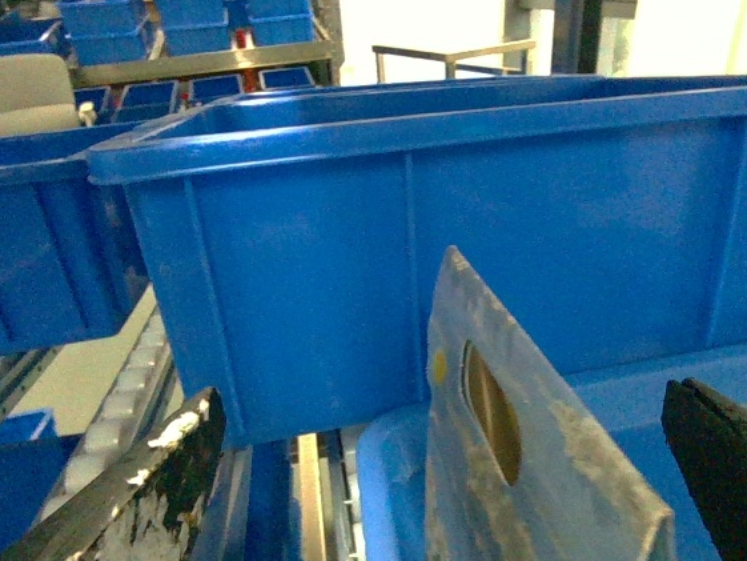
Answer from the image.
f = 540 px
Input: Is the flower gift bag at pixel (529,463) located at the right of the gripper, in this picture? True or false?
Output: true
